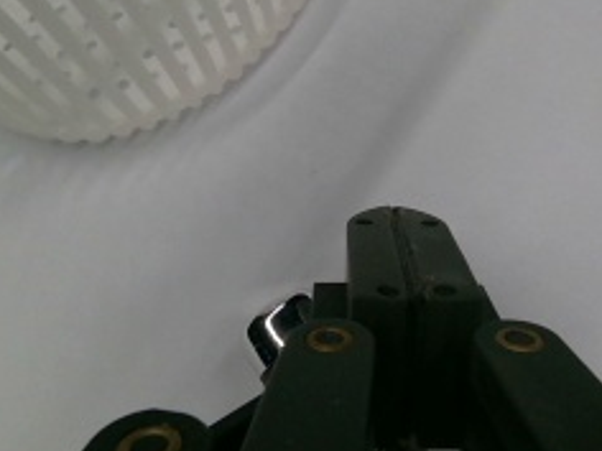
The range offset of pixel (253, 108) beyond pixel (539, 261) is 31 mm.
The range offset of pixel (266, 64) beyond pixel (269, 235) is 21 mm.
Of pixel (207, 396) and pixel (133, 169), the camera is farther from pixel (133, 169).
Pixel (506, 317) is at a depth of 113 mm.
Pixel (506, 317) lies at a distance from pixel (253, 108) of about 82 mm.
